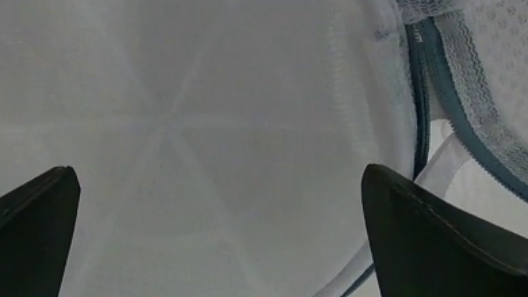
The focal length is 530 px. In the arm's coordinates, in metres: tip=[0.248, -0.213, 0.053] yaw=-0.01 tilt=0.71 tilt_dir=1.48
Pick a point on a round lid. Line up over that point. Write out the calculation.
Round lid: at (169, 29)
Where the gripper would land: (210, 150)
Gap right in the picture ≈ -0.013 m
Gap up in the picture ≈ 0.042 m
Picture right, in the arm's axes = (cos(yaw), sin(yaw)) = (cos(-0.01), sin(-0.01)) = (1.000, -0.010)
Picture up, in the arm's axes = (-sin(yaw), cos(yaw)) = (0.010, 1.000)
Move = gap right * picture right + gap up * picture up = -0.013 * (1.000, -0.010) + 0.042 * (0.010, 1.000) = (-0.013, 0.042) m
New position = tip + move = (0.248, -0.213) + (-0.013, 0.042) = (0.235, -0.171) m
Distance to move = sqrt((-0.013)^2 + 0.042^2) = 0.044 m
Lined up to begin with (within 0.02 m)? 0.044 >= 0.02, so no
